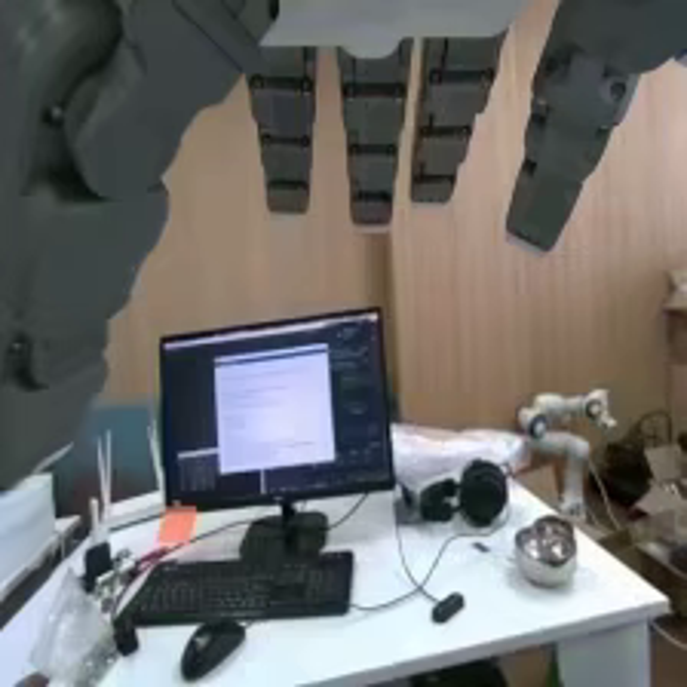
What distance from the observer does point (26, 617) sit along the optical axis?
0.851m

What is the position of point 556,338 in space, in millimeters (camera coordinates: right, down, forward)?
(1392, -14, 2792)

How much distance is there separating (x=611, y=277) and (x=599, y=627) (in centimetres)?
269.0

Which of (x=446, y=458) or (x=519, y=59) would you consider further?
(x=519, y=59)

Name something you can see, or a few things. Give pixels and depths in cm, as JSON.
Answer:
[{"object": "wood-toned wall", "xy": [492, 314], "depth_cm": 271.1}, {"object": "mouse", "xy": [213, 648], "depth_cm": 66.9}, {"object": "white desk", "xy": [498, 611], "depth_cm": 71.5}]

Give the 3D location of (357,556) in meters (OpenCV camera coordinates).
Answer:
(0.020, 0.353, 0.913)

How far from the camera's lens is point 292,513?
3.488 feet

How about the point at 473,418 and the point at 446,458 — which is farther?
the point at 473,418

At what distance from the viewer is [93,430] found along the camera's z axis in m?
2.273

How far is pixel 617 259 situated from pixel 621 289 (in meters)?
0.161

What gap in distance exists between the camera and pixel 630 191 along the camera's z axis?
9.498 feet

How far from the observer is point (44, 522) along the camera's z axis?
113.7cm

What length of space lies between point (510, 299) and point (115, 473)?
2479 millimetres

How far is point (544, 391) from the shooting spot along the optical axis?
2770mm

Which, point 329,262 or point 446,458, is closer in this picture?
point 446,458

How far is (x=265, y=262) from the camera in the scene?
2.630 metres

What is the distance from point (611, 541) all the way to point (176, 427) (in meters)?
1.828

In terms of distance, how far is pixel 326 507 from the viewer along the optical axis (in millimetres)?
1144
